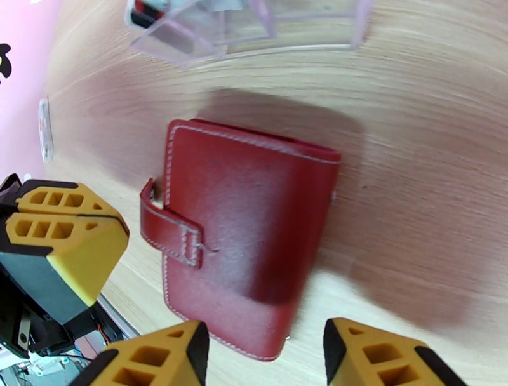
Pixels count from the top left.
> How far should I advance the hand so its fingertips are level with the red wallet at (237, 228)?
29 mm
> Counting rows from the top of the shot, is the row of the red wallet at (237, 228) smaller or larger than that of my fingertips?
smaller
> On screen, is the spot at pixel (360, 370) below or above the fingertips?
below
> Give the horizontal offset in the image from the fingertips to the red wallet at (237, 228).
left 12 mm
